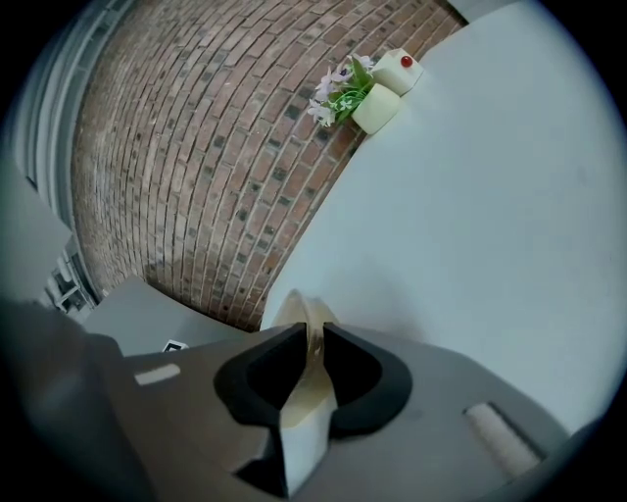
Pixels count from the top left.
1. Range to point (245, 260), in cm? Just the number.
56.4
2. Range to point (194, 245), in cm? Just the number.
51.6
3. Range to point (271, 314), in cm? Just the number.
41.8
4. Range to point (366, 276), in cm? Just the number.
15.0
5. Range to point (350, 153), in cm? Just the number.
40.6
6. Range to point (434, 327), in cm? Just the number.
7.0
